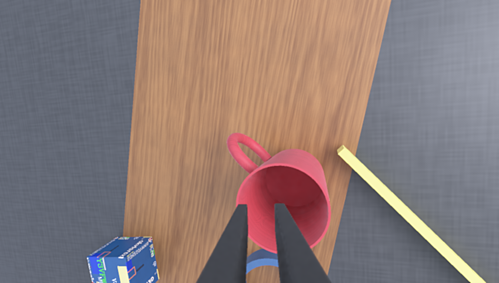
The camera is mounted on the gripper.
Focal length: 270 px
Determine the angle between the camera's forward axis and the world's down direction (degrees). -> 17
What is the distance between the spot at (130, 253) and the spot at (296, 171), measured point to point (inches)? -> 8.8
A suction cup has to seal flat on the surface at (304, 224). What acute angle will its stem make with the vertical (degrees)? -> 87
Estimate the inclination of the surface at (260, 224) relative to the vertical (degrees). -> 3
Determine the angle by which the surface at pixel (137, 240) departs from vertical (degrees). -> 0
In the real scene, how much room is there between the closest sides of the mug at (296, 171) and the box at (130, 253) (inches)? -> 7.0
